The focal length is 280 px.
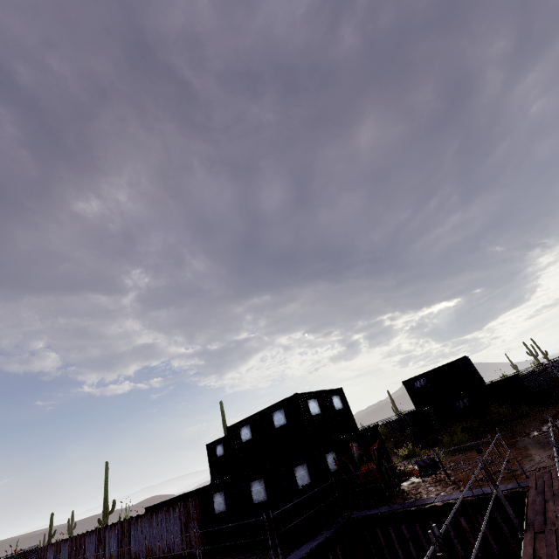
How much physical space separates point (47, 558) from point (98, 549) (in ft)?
41.1

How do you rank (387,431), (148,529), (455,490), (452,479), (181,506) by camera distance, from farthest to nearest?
1. (387,431)
2. (148,529)
3. (181,506)
4. (452,479)
5. (455,490)

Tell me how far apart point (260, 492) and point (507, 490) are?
884 cm

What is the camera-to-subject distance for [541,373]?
76.1ft

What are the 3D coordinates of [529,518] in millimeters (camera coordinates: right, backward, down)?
(5624, -6281, 5369)

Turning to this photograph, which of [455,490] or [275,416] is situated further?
[275,416]

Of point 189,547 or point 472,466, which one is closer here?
point 472,466

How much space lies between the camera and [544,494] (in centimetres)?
713

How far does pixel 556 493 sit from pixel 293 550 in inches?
316

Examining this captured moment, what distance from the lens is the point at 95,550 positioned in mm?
20344

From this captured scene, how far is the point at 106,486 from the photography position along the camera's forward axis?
39.9 meters

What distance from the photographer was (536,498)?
704 centimetres

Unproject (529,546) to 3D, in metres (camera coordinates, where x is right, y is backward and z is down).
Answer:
(4.70, -5.25, 5.01)

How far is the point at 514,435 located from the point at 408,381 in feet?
35.9

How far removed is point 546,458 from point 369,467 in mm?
6155

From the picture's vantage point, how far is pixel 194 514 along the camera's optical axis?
14.3 m

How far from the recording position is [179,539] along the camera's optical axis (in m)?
14.6

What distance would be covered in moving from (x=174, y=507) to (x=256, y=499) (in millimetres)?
6791

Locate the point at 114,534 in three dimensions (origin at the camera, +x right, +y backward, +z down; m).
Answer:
(-11.22, -19.05, 17.41)

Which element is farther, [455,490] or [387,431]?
[387,431]

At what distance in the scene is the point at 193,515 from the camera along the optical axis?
46.9 feet

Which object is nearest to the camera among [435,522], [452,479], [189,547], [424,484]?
[435,522]

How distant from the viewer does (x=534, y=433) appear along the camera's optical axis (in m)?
14.6
